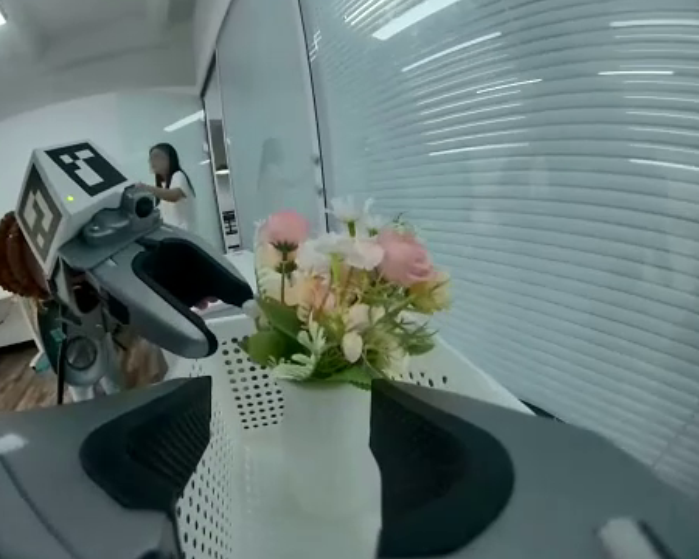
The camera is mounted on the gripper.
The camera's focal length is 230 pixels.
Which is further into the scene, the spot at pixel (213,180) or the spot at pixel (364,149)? The spot at pixel (213,180).
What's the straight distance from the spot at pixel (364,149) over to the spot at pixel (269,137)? Around 581 millimetres.
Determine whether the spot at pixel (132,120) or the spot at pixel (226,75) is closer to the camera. The spot at pixel (226,75).
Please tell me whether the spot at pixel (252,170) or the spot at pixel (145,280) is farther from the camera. The spot at pixel (252,170).
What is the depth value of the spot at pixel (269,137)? Around 883 millimetres.
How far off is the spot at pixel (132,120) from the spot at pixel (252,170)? Around 1937 millimetres.
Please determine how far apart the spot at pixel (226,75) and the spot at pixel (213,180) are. Around 1344 millimetres.
